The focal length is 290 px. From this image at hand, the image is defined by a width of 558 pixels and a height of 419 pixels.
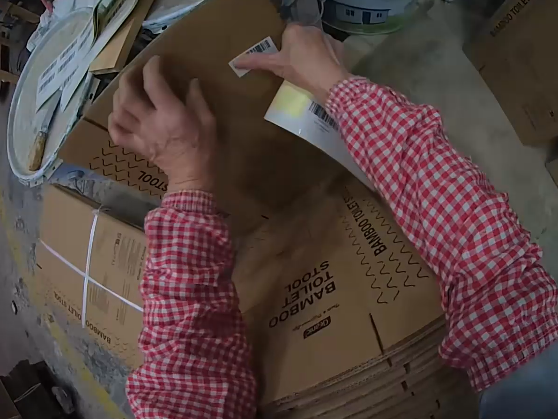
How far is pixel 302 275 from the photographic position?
403mm

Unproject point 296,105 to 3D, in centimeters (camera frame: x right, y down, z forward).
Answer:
(2.0, -12.1, 32.0)

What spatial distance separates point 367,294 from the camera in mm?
273

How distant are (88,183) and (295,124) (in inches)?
35.70

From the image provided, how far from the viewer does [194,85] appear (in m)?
0.295

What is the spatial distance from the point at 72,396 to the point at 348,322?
4.594ft

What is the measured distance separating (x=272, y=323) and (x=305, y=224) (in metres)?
0.242

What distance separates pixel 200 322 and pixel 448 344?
0.696ft

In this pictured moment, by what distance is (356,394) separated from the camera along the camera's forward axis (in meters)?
0.218

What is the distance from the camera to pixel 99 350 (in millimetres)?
840

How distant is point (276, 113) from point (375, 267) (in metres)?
0.210

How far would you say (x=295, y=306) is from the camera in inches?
13.57

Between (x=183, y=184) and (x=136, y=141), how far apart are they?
0.230 feet

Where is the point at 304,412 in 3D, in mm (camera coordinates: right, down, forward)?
(24, 194, 227)

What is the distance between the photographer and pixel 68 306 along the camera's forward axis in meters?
0.575

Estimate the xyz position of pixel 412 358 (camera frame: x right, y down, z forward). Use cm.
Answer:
(11.6, 12.7, 20.6)

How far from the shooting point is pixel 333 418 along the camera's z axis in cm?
22.1

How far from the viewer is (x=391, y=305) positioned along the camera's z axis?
0.240 metres
